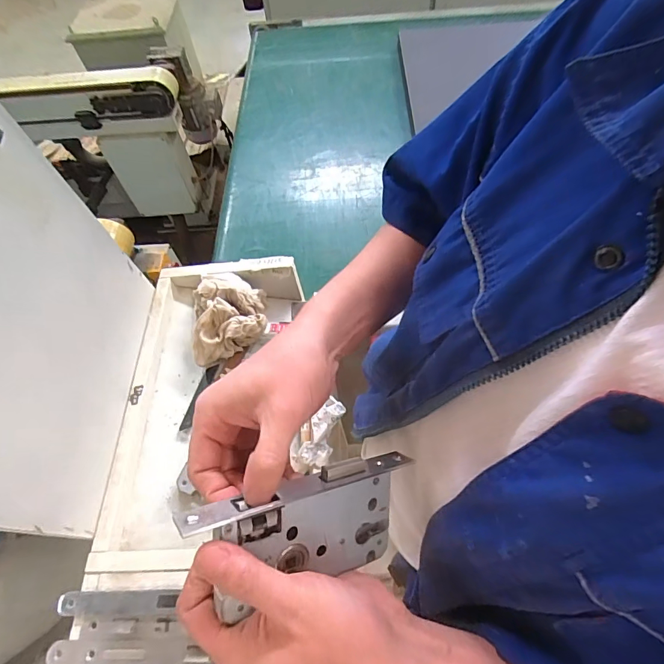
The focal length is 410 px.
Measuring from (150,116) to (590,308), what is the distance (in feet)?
5.501

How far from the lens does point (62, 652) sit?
392 millimetres

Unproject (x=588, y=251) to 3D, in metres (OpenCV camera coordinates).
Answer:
(0.119, -0.038, 0.192)

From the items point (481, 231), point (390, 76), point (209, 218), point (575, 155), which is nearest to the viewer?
point (575, 155)

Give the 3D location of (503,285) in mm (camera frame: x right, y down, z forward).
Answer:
(91, -24, 220)

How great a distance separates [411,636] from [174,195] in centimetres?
190.0

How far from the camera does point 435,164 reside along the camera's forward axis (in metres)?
0.338

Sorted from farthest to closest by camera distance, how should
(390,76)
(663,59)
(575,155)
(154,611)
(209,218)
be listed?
(209,218), (390,76), (154,611), (575,155), (663,59)

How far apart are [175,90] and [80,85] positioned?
12.13 inches

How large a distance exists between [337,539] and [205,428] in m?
0.117

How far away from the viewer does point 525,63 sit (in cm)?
24.8

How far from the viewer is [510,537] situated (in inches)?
8.51

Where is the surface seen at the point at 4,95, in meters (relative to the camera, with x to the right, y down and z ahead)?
(-1.051, -0.759, 1.326)

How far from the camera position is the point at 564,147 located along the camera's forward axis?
0.699 ft

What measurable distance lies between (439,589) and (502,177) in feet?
0.959

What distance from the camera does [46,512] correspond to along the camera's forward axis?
375 mm

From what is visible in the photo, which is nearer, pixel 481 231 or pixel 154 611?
pixel 481 231

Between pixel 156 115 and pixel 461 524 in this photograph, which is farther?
pixel 156 115

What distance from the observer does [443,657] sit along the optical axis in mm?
241

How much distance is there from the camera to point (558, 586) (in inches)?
8.32

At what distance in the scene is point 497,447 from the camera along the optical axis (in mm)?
247

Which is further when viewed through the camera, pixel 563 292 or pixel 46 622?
pixel 46 622

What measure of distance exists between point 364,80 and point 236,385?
137.7 cm
